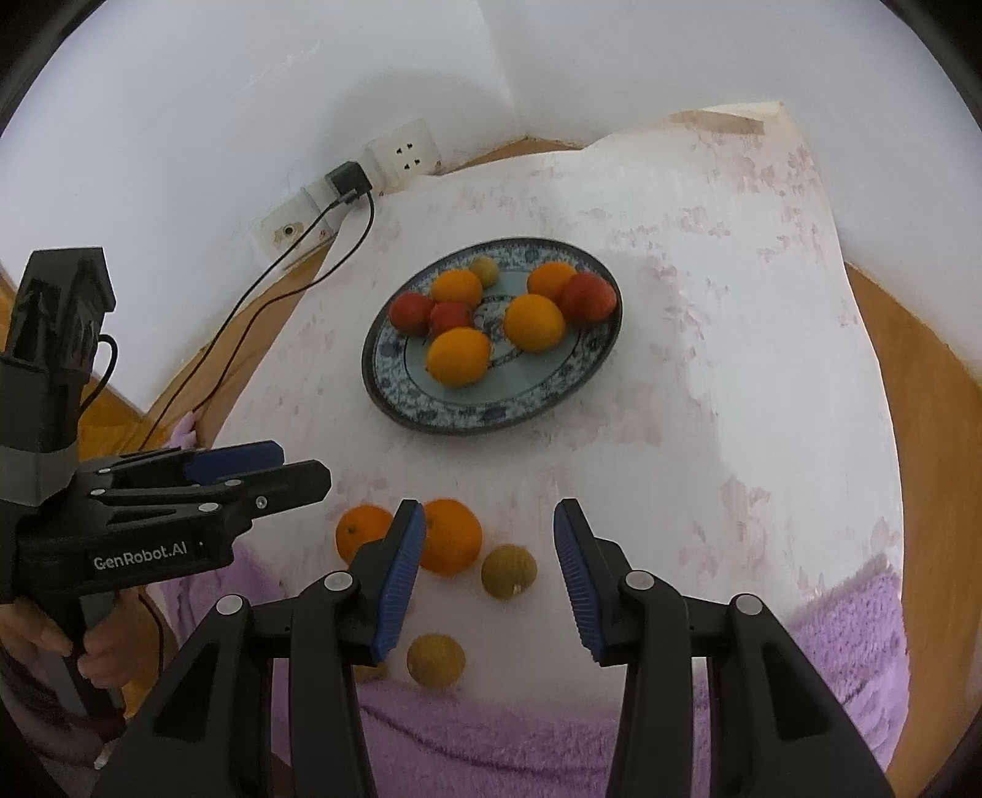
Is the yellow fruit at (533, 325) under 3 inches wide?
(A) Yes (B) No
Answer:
(A)
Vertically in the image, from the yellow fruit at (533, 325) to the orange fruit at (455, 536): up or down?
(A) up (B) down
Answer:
(B)
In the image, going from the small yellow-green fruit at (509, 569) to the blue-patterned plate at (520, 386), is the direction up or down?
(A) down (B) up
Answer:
(B)
